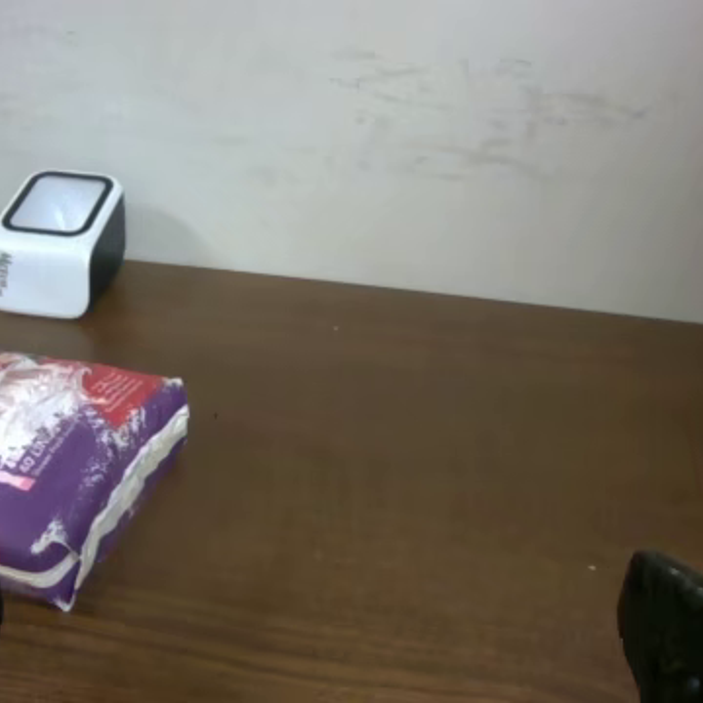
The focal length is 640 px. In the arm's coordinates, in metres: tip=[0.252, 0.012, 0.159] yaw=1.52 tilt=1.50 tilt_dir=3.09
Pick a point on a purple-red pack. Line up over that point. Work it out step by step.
Purple-red pack: at (10, 465)
Where the gripper would land: below the image
Offset right in the image ≈ -0.123 m
Offset up in the image ≈ 0.147 m
Image right, in the arm's axes = (cos(yaw), sin(yaw)) = (cos(1.52), sin(1.52)) = (0.051, 0.999)
Image up, in the arm's axes = (-sin(yaw), cos(yaw)) = (-0.999, 0.051)
Move = offset right × image right + offset up × image up = -0.123 × (0.051, 0.999) + 0.147 × (-0.999, 0.051) = (-0.153, -0.115) m
Target = tip + move = (0.252, 0.012) + (-0.153, -0.115) = (0.099, -0.103) m
Distance to move = √((-0.153)² + (-0.115)²) = 0.191 m
Already lined up (within 0.02 m)? 0.191 ≥ 0.02, so no
